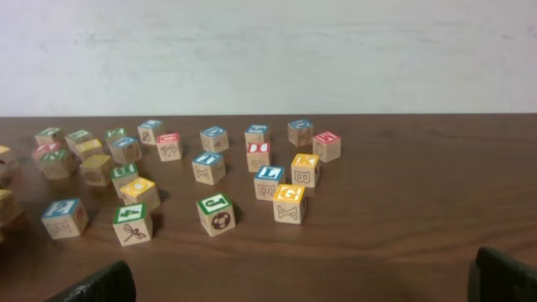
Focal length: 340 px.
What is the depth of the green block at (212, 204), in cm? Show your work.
Real size ≈ 2.9 cm
Edges: (201, 208), (228, 199)
Size in pixels = sqrt((228 - 201)^2 + (208 - 199)^2) = 28 px
Depth = focal length * real size / size in pixels = 340 * 2.9 / 28 = 35.2 cm
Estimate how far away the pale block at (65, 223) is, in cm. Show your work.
Real size ≈ 4.1 cm
Edges: (61, 200), (68, 237)
Size in pixels = sqrt((68 - 61)^2 + (237 - 200)^2) = 38 px
Depth = focal length * real size / size in pixels = 340 * 4.1 / 38 = 36.7 cm
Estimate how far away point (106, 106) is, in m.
0.65
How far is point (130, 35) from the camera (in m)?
0.57
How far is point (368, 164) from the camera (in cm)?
46.1
